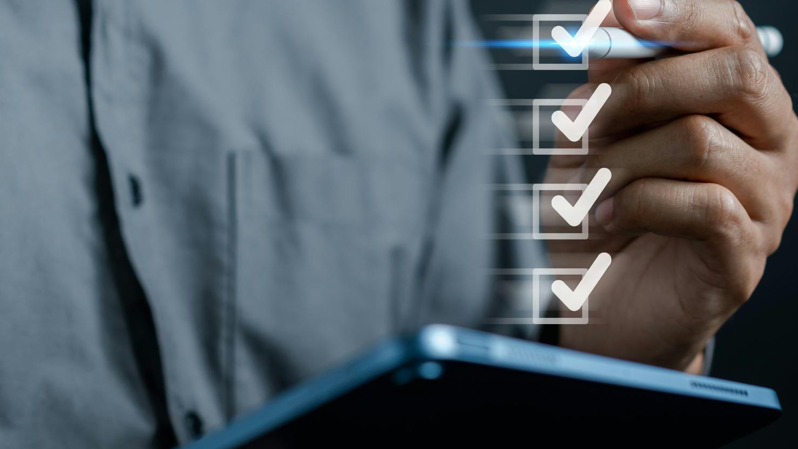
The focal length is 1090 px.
- What distance separates the white stylus pen at pixel (640, 49) from the shirt chest pocket at pixel (319, 261)?
(a) 0.08 m (b) 0.04 m (c) 0.13 m (d) 0.22 m
- (d) 0.22 m
- What's the depth to the shirt chest pocket?
(a) 0.24 m (b) 0.49 m
- (b) 0.49 m
- Let me check the distance from the spot at (465, 95) to the spot at (719, 274).
(a) 0.14 m (b) 0.24 m
- (b) 0.24 m
